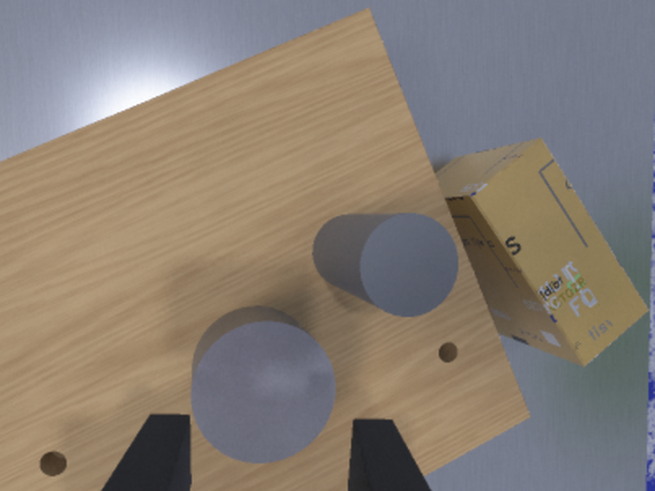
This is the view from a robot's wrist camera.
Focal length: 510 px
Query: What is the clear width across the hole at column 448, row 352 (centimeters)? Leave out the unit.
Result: 0.7
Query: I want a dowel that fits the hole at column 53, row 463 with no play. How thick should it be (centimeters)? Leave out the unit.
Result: 0.8
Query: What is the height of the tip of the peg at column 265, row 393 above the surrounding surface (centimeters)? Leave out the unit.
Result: 2.5
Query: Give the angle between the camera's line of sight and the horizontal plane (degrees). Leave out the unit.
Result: 75
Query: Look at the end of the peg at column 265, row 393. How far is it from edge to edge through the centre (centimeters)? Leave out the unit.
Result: 4.1
